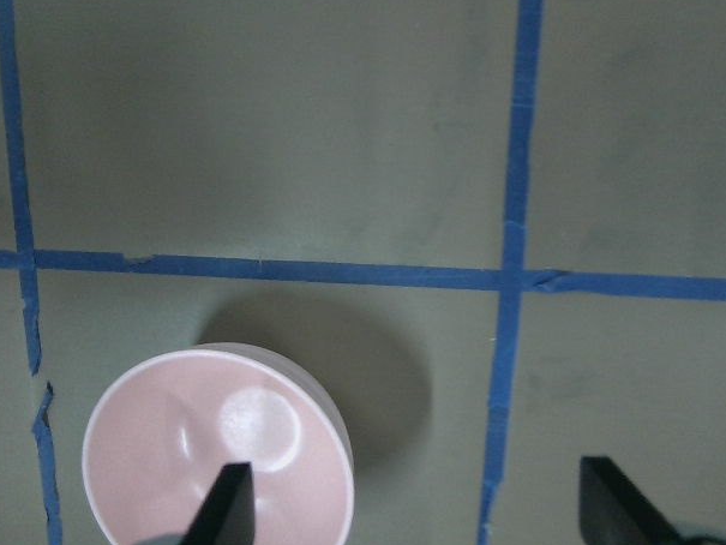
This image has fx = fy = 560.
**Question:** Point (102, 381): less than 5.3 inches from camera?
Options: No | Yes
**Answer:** No

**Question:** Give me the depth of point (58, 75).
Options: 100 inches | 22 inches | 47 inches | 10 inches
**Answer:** 10 inches

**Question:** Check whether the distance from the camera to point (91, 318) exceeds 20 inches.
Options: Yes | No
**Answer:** No

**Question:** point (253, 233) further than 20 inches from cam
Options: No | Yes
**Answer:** No

